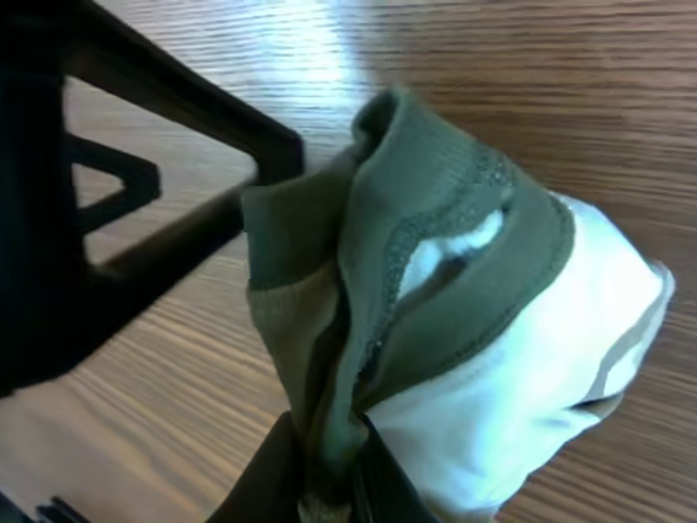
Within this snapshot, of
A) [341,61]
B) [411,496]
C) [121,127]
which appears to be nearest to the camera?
[411,496]

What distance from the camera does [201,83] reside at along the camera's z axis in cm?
9.5

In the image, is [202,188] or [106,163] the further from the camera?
[202,188]

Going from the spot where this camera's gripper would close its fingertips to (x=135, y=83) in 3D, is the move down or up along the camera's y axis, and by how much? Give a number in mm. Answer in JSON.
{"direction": "up", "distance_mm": 66}

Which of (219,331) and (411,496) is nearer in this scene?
(411,496)

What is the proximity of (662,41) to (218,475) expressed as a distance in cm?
30.8

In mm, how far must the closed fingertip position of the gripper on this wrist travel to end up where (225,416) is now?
206

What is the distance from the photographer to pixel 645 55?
149mm

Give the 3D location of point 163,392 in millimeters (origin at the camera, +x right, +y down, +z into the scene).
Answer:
(-123, 87, 307)

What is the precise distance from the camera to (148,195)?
0.627 ft

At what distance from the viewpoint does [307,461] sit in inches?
3.16

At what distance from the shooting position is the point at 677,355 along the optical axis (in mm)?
161

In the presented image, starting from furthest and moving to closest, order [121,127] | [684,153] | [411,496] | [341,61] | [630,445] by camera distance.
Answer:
[121,127] > [341,61] > [630,445] > [684,153] > [411,496]

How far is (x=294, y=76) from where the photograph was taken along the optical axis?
21.2 cm

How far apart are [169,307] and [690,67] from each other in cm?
27.2

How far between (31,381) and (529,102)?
166mm

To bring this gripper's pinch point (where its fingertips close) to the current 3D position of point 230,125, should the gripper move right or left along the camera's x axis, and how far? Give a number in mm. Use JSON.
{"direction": "left", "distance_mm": 23}

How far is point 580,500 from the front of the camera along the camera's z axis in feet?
0.609

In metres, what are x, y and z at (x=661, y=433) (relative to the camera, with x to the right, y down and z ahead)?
(0.109, 0.060, 0.167)

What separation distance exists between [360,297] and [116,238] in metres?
0.264

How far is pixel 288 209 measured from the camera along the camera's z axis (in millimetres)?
87

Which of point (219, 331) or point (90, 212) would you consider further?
point (219, 331)

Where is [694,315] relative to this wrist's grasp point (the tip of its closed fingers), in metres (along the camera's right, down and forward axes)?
(0.116, -0.017, 0.061)

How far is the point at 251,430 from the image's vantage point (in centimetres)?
27.0

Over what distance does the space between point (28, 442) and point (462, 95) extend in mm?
487

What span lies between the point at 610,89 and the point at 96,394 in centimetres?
37.3

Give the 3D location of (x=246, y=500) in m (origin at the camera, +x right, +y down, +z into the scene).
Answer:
(-0.013, 0.030, 0.059)
